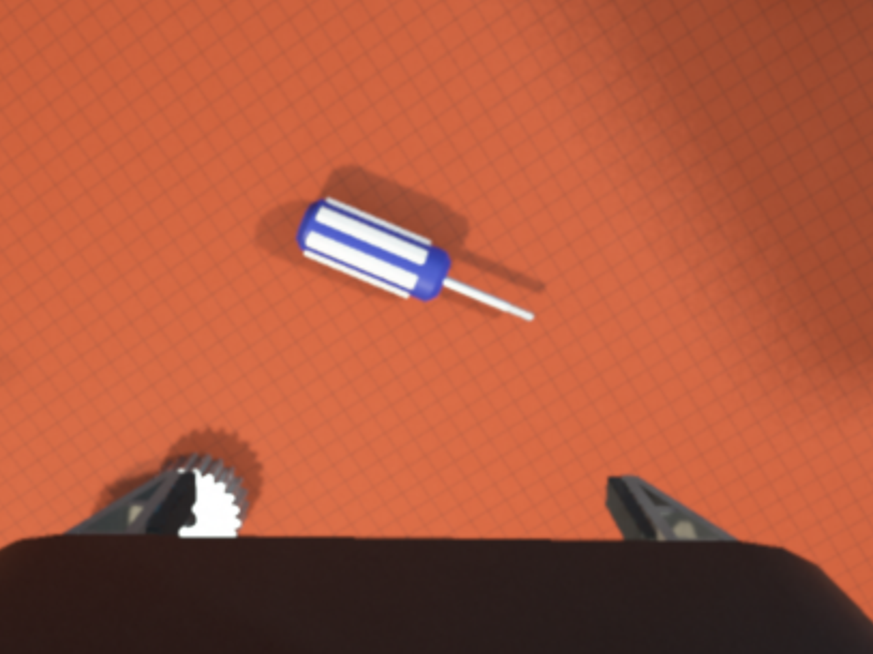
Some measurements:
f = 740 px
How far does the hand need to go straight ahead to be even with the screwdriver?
15.2 cm
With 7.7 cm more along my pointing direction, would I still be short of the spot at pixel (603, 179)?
Yes
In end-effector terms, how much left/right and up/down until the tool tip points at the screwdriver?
Left by 0.8 cm and up by 1.6 cm
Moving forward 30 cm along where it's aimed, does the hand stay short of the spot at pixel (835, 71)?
No
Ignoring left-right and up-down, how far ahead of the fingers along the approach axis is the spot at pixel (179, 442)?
17.5 cm
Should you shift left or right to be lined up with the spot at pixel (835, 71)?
Right
